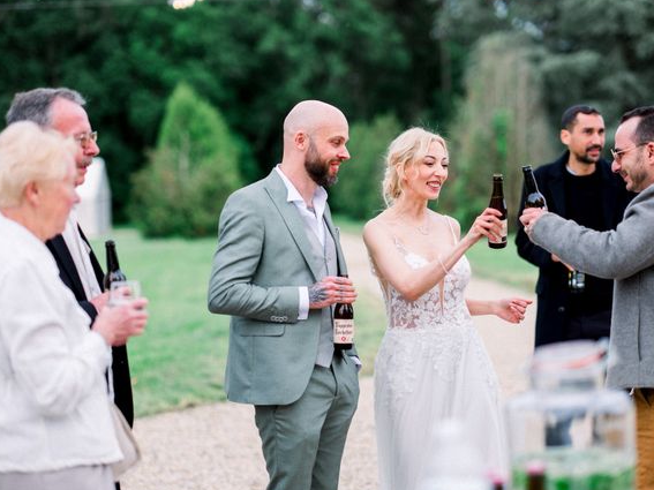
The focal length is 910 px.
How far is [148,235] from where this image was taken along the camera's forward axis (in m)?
37.0

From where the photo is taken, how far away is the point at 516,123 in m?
30.4

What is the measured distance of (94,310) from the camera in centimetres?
345

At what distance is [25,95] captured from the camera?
3.75m

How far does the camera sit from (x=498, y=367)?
10279mm

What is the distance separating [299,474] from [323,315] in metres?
0.72

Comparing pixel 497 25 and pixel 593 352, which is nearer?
pixel 593 352

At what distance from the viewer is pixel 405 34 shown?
52.8m

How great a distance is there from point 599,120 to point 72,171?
4247 millimetres

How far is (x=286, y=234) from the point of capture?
4.11 metres

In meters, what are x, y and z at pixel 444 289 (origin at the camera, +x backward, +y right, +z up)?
(-4.64, 0.60, -0.23)

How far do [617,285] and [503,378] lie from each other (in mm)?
6003

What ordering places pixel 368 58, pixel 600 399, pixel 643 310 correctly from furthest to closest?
1. pixel 368 58
2. pixel 643 310
3. pixel 600 399

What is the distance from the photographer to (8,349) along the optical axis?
2631 millimetres

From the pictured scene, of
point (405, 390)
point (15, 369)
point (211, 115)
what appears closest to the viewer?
point (15, 369)

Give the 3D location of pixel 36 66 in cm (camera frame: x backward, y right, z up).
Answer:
(-4869, -1540, 947)

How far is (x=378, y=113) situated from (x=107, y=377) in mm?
49892

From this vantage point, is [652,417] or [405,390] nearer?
[652,417]

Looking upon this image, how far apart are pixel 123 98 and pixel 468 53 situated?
1949 centimetres

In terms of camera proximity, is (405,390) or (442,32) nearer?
(405,390)

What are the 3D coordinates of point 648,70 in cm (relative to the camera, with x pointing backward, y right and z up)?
(-3728, 1318, 713)

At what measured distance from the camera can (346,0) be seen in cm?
5070

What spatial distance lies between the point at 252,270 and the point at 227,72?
4824cm
